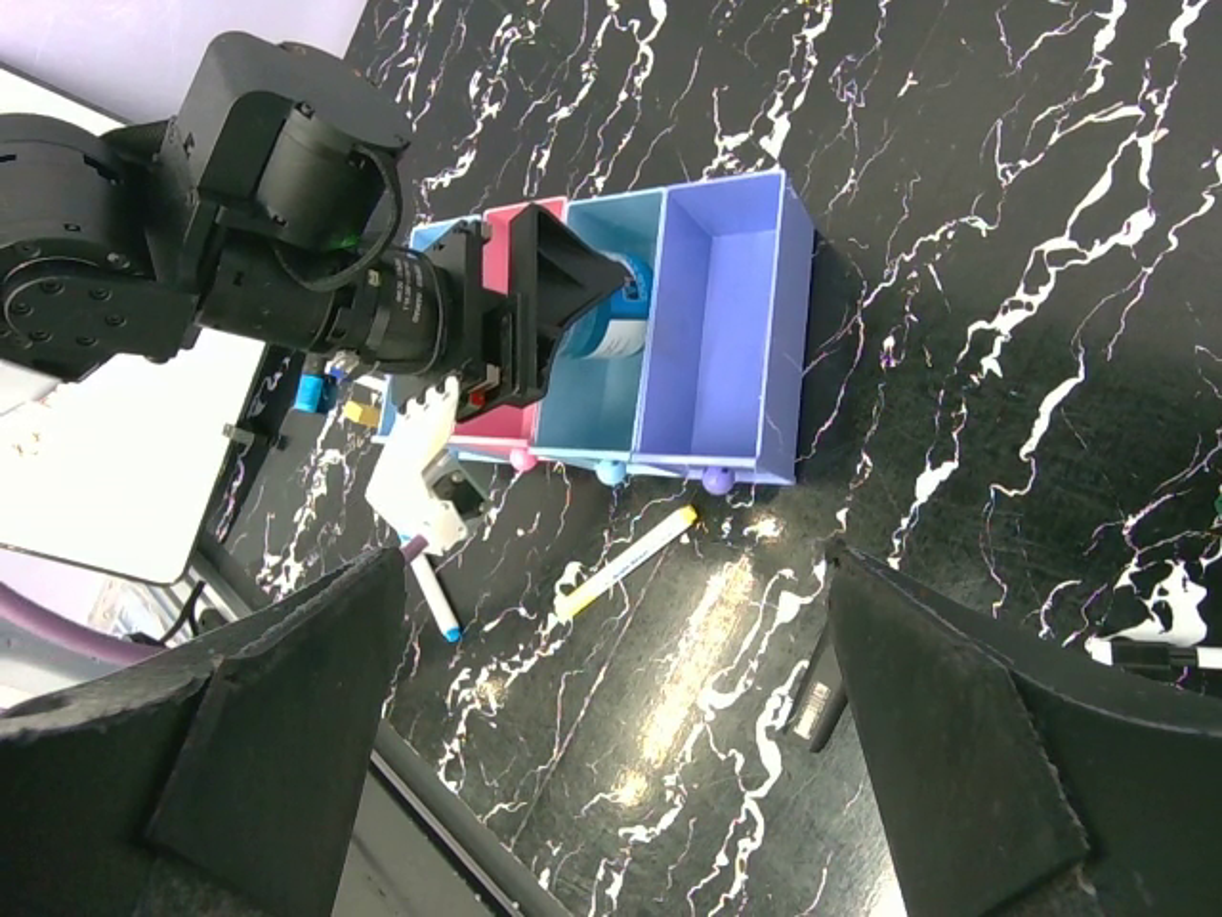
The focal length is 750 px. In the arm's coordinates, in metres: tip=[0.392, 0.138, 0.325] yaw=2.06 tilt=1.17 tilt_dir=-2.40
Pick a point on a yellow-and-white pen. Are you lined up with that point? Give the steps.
Yellow-and-white pen: at (676, 524)
Where the gripper would land if lowered vertically: (904, 609)
Error right in the picture ≈ -0.136 m
Error up in the picture ≈ 0.059 m
Picture right, in the arm's axes = (cos(yaw), sin(yaw)) = (cos(2.06), sin(2.06)) = (-0.470, 0.883)
Picture up, in the arm's axes = (-sin(yaw), cos(yaw)) = (-0.883, -0.470)
Move = error right * picture right + error up * picture up = -0.136 * (-0.470, 0.883) + 0.059 * (-0.883, -0.470) = (0.012, -0.148) m
Target = tip + move = (0.392, 0.138) + (0.012, -0.148) = (0.404, -0.010) m
Distance to move = sqrt(0.012^2 + (-0.148)^2) = 0.148 m
Lined up (within 0.02 m)? 0.148 >= 0.02, so no
